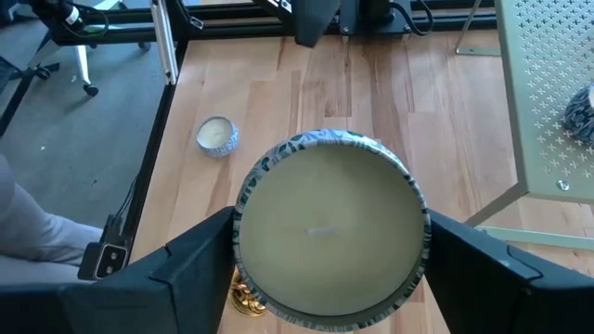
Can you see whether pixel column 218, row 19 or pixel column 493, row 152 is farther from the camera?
pixel column 218, row 19
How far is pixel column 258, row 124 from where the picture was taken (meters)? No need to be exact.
0.50 m
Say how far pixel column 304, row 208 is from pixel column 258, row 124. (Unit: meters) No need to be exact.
0.42 m
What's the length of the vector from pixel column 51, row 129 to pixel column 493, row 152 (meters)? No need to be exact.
2.06 m
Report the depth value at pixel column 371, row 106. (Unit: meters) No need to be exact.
0.49 m
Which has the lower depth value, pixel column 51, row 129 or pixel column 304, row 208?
pixel column 304, row 208
